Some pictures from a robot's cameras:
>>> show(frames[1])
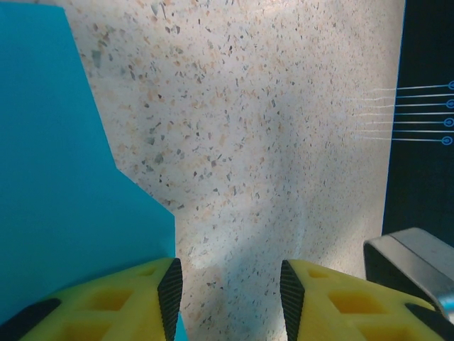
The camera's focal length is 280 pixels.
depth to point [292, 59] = 167 millimetres.
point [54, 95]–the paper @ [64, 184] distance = 21 millimetres.
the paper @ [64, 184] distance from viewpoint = 67 millimetres.
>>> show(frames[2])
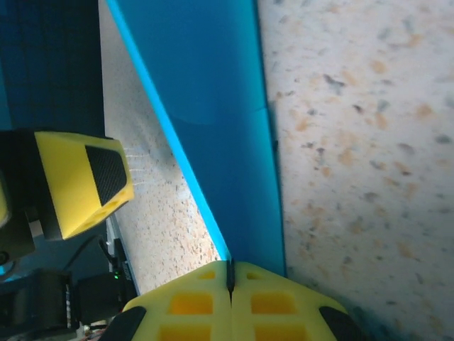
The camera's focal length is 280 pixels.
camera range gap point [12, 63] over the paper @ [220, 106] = 423 millimetres.
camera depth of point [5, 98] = 526 millimetres.
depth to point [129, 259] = 404 millimetres.
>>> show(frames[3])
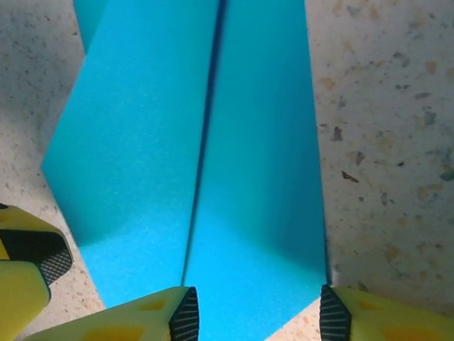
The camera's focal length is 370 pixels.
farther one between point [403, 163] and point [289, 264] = Point [289, 264].
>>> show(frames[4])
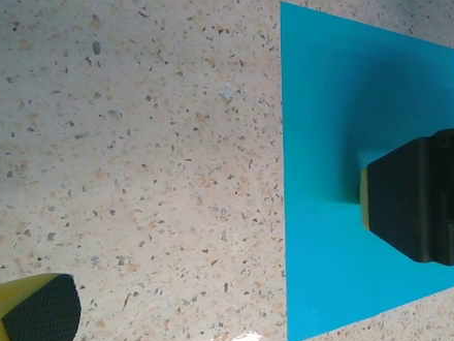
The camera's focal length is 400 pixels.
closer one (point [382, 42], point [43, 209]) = Point [43, 209].
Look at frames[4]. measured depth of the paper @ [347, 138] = 244 millimetres.
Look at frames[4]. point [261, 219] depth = 212 millimetres.
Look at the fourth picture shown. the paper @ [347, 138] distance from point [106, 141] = 144 millimetres.
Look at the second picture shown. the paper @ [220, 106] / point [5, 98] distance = 620 millimetres.
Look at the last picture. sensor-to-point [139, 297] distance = 180 millimetres.
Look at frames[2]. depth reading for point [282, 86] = 81 millimetres.
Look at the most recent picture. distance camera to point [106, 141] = 173 millimetres.
